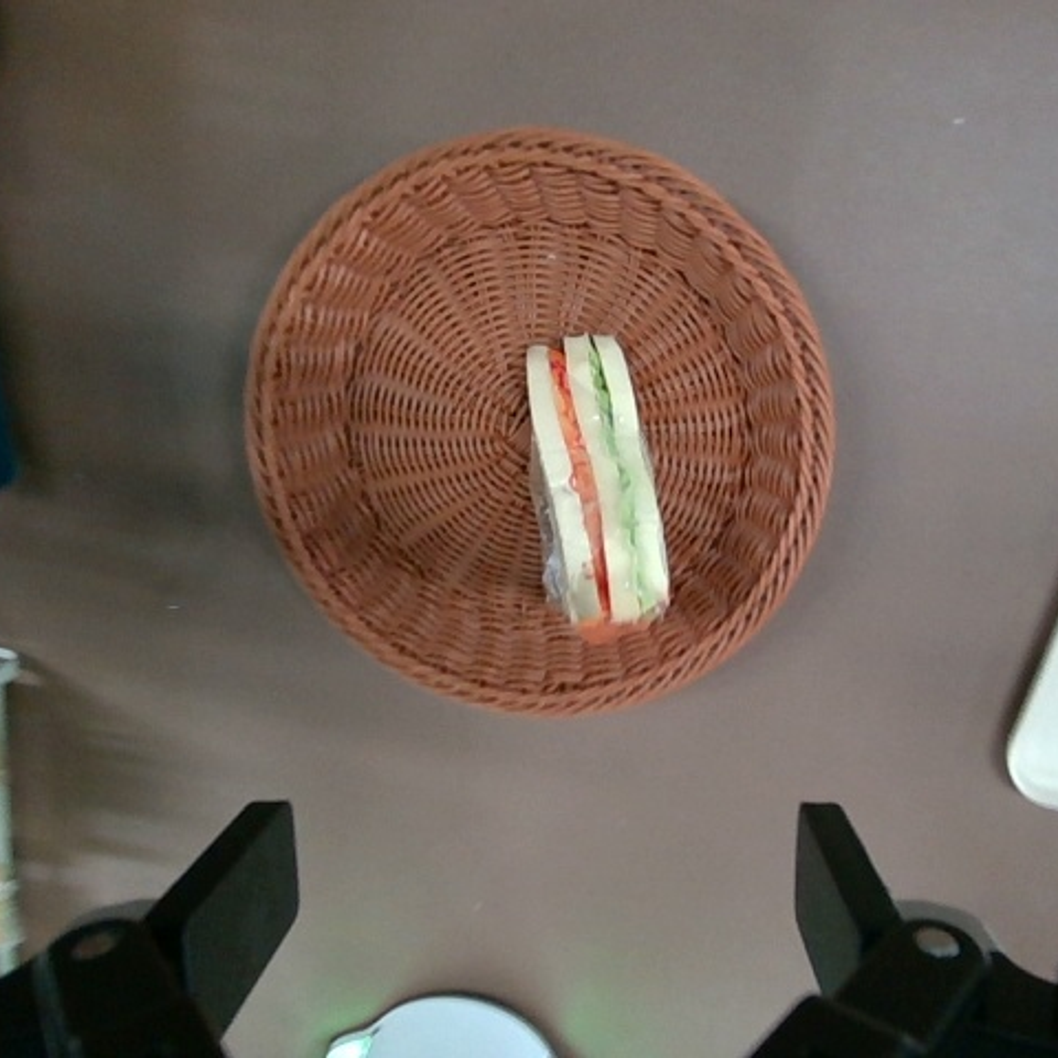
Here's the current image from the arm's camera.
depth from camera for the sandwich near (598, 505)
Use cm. 38.4 cm.
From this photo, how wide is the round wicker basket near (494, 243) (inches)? 11.5 in.
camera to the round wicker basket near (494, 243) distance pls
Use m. 0.438 m.
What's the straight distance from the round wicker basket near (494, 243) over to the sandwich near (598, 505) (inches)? 6.2 in.
